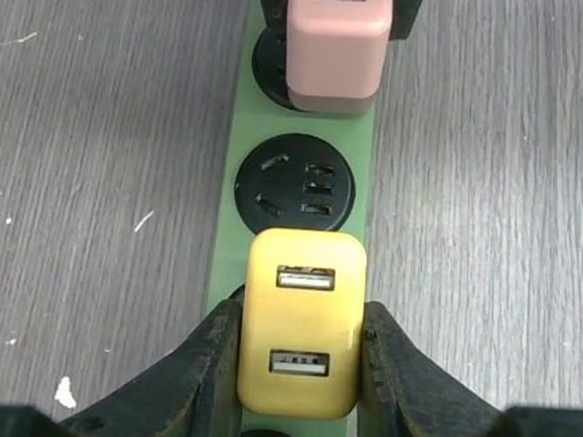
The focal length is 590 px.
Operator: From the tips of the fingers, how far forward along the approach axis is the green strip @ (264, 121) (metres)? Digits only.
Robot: 0.065
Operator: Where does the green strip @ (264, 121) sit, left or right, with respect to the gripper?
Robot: left
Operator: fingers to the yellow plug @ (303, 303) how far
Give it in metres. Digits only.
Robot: 0.027
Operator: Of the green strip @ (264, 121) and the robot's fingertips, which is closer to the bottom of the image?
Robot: the robot's fingertips
